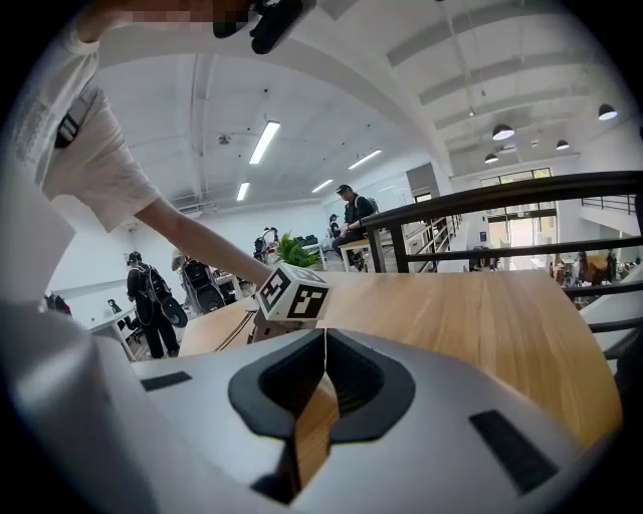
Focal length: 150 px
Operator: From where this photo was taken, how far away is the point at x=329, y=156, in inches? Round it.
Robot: 189 in
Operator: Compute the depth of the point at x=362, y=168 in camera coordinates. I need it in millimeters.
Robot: 5323 mm
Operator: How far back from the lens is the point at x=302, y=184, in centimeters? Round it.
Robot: 640 cm
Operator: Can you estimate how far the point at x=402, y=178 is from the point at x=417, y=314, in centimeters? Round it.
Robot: 557 cm
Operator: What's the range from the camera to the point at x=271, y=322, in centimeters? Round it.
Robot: 20 cm
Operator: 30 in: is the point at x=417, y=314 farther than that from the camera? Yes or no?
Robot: no
